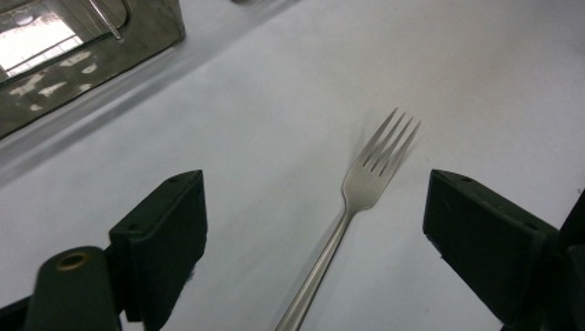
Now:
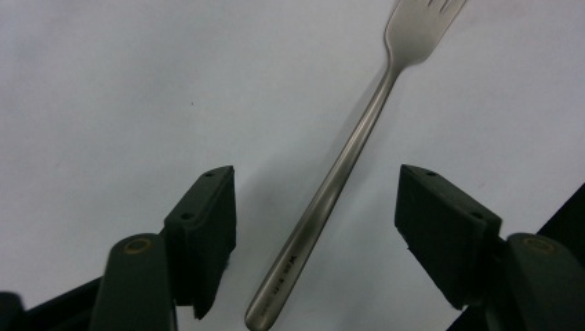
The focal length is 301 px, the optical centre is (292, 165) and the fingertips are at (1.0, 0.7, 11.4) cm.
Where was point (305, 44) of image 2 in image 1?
[284, 191]
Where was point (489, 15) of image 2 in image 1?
[414, 180]
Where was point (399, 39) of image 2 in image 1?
[352, 191]
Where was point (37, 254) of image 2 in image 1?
out of view
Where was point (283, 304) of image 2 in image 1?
out of view
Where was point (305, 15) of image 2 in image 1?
[285, 171]
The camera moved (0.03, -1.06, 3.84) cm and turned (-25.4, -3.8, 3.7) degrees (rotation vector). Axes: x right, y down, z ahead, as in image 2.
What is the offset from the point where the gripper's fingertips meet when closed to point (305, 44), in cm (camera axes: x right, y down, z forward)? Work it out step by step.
In image 1: (284, 191)
Lens distortion: small
Corrected for the turn = (284, 191) rotated by (25.4, 3.8, -3.7) degrees = (302, 53)
Shift in y = 53 - 44 = 9 px, too small to triangulate
Depth ≈ 12.7 cm
Right of the camera = (x - centre x) · depth / focal length = (305 - 292) · 12.7 / 301 = 0.5 cm
Down from the camera = (y - centre y) · depth / focal length = (44 - 165) · 12.7 / 301 = -5.1 cm
From the fingertips = (right, down, depth) - fingertips = (0.5, -5.1, 12.7) - (1.0, 0.7, 11.4) = (-0.5, -5.8, 1.3) cm
Between the fingers? no
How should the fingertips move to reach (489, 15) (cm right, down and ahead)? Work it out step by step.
In image 1: (414, 180)
Lens distortion: small
Corrected for the turn = (414, 180) rotated by (25.4, 3.8, -3.7) degrees = (447, 28)
Shift in x = 447 - 489 = -42 px
Pixels from centre = 447 - 292 = 155 px
Depth = (focal length · move right - pixels from centre · move ahead) / shift = (301 · 0.03 - 155 · 3.84) / (-42) = (9.03 - 595.2) / (-42) = -586.17 / (-42) = 14.0 cm
Right of the camera ≈ 9.3 cm
Down from the camera ≈ -7.1 cm
From the fingertips = (right, down, depth) - fingertips = (9.3, -7.1, 14.0) - (1.0, 0.7, 11.4) = (8.3, -7.8, 2.6) cm
Between the fingers? no
